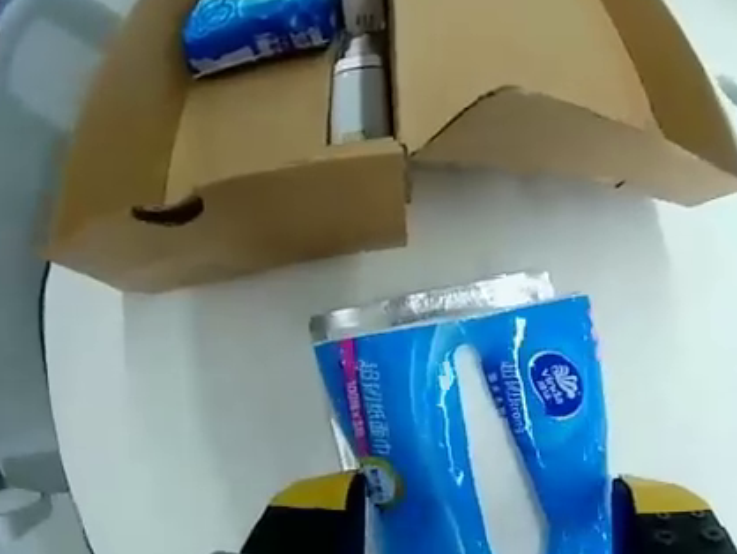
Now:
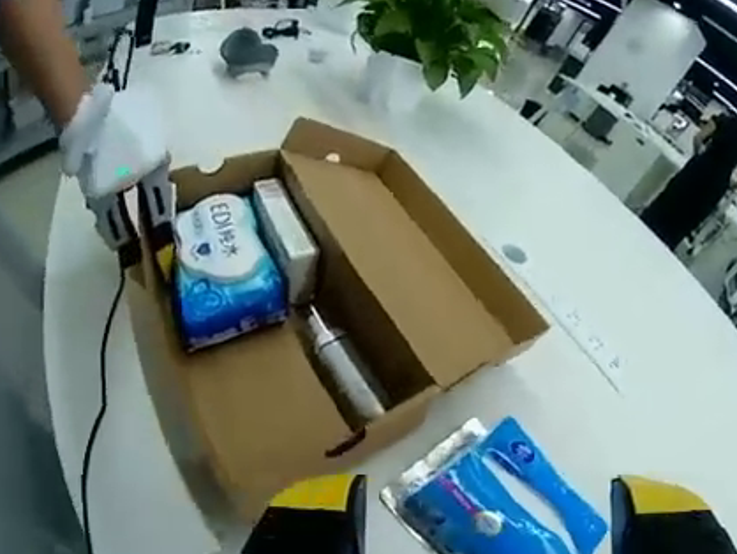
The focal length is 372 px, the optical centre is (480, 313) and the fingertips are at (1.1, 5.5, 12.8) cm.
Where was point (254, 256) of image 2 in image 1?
out of view
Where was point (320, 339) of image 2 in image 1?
[339, 65]
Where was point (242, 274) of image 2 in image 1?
out of view
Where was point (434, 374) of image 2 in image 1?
[402, 117]
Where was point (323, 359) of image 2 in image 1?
[333, 88]
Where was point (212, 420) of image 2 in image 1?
[181, 153]
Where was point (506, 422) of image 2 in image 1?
[573, 304]
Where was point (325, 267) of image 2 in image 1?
out of view
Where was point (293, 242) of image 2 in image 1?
out of view
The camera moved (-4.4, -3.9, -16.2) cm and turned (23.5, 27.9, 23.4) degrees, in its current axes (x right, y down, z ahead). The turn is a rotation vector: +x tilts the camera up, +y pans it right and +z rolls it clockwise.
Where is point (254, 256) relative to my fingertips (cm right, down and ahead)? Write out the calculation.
Same point in image 1: out of view, so can't triangulate
Depth by eye ≈ 25.8 cm
Right of the camera ≈ -18.2 cm
Down from the camera ≈ -4.6 cm
From the fingertips = (right, down, depth) − fingertips = (-18.2, -4.6, 25.8) − (1.1, 5.5, 12.8) = (-19.3, -10.1, 13.0) cm
Between the fingers? no
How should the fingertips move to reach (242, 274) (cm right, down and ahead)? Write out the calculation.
Same point in image 1: out of view, so can't triangulate
Depth by eye ≈ 24.5 cm
Right of the camera ≈ -18.5 cm
Down from the camera ≈ -3.1 cm
From the fingertips = (right, down, depth) − fingertips = (-18.5, -3.1, 24.5) − (1.1, 5.5, 12.8) = (-19.6, -8.6, 11.7) cm
Between the fingers? no
